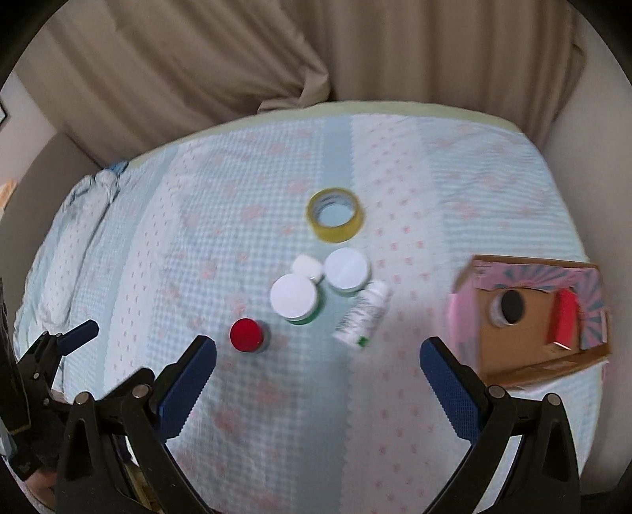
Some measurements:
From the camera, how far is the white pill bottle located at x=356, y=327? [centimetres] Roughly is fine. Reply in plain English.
The depth of the white pill bottle located at x=356, y=327 is 32 centimetres.

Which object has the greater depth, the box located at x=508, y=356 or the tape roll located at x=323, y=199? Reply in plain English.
Of the box located at x=508, y=356 and the tape roll located at x=323, y=199, the more distant from the viewpoint is the tape roll.

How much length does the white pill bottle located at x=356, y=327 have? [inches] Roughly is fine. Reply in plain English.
The longest measurement of the white pill bottle located at x=356, y=327 is around 4 inches.

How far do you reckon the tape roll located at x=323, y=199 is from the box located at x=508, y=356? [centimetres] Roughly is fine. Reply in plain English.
The 3D distance between the tape roll located at x=323, y=199 and the box located at x=508, y=356 comes to 42 centimetres.

